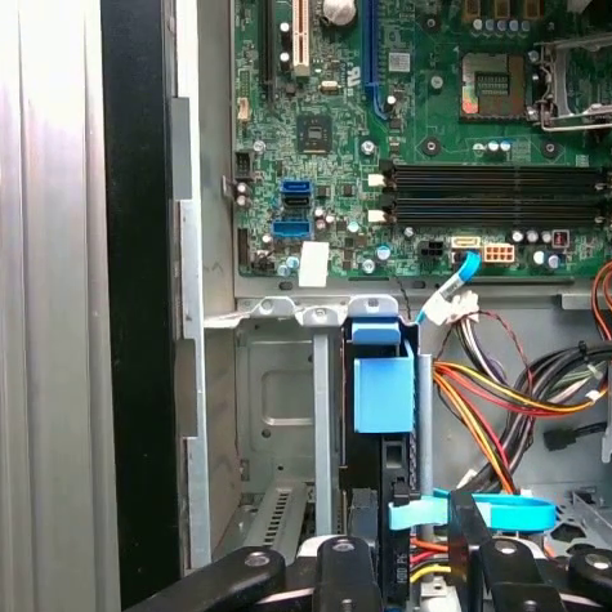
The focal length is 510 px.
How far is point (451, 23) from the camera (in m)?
0.312
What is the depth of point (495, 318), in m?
0.333
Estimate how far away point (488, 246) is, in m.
0.308
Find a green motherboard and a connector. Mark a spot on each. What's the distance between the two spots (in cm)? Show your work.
Green motherboard: at (394, 147), depth ≈ 31.3 cm
Connector: at (495, 251), depth ≈ 31.1 cm
Offset across the image ≈ 8.9 cm
Depth offset = 31.3 − 31.1 = 0.2 cm
Distance = √(offset across the image² + depth offset²) = √(8.9² + 0.2²) = 8.9 cm
